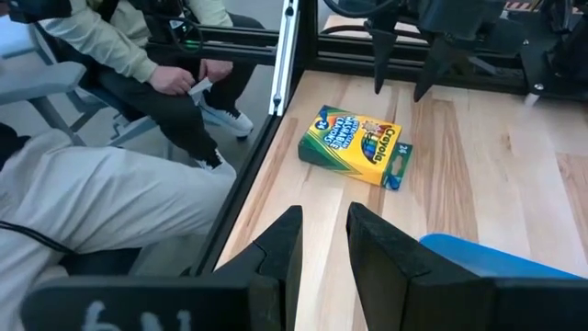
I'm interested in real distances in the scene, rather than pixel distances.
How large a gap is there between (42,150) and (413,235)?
69.5cm

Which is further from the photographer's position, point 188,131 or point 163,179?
point 188,131

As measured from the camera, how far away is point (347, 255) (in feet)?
0.912

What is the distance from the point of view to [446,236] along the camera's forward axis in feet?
0.801

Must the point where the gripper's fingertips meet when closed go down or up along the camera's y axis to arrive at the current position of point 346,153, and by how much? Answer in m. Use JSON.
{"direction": "up", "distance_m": 0.034}

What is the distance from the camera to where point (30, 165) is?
55.5cm

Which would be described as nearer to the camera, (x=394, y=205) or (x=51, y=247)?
(x=394, y=205)

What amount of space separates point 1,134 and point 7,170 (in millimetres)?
93

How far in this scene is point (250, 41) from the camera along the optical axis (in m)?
0.491

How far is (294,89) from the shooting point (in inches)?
16.81

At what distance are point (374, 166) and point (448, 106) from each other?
0.168 m

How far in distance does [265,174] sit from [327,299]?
5.90 inches

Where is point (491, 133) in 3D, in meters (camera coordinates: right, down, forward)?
(0.235, -0.040, 0.357)

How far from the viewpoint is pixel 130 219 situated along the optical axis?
0.596 m

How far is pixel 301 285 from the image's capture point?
10.39 inches

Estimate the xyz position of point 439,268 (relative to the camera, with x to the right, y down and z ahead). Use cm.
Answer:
(3.0, 2.1, 6.2)

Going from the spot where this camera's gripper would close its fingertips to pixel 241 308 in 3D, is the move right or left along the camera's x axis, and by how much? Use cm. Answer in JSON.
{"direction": "left", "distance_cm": 1.7}

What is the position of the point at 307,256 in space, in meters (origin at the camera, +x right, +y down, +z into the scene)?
(0.010, 0.083, 0.280)

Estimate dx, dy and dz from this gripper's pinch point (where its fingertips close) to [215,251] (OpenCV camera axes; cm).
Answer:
(-8.8, 6.3, 17.9)

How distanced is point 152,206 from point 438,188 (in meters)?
0.529

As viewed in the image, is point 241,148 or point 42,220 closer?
point 42,220

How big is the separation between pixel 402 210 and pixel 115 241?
58.1 cm

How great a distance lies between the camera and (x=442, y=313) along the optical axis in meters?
0.048

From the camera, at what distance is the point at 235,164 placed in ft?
4.262

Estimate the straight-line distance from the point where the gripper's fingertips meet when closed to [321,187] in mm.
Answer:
218

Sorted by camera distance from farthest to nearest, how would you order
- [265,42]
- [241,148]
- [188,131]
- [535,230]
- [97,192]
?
[241,148] > [188,131] > [97,192] > [265,42] > [535,230]

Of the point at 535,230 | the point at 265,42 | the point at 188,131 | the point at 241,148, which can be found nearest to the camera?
the point at 535,230
